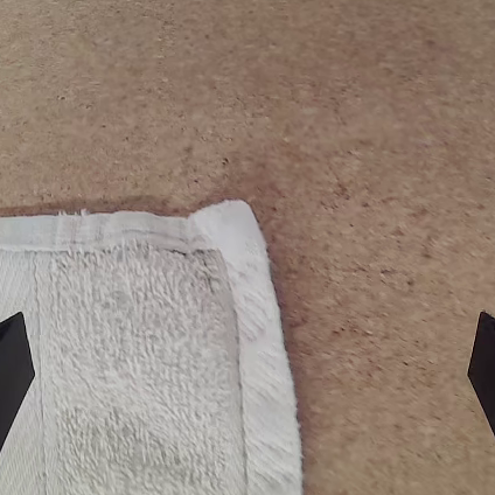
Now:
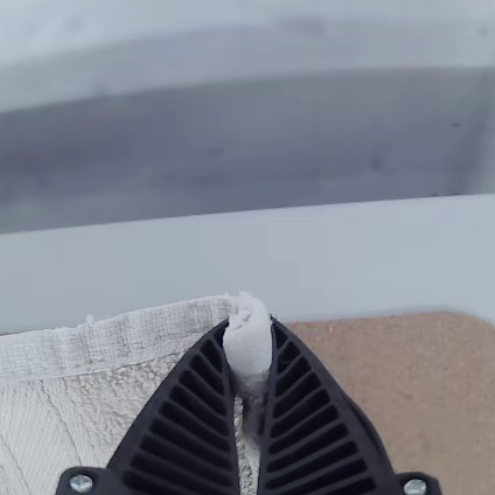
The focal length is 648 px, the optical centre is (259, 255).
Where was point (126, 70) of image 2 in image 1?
out of view
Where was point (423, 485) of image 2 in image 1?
on the gripper
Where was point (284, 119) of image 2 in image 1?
out of view
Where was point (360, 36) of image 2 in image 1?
out of view
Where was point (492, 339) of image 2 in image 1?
out of view
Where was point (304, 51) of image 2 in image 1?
out of view
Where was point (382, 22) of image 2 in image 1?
out of view
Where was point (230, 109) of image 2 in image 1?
out of view
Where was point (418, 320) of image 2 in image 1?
out of view
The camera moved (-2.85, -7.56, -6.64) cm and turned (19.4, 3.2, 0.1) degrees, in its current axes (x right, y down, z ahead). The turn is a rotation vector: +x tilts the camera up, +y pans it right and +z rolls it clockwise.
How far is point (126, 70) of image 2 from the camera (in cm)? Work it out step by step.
In image 1: out of view, so can't triangulate
Estimated depth ~ 59.3 cm
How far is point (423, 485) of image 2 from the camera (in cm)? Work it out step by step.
In image 1: it moves with the camera, so can't triangulate
Estimated depth ~ 9.5 cm
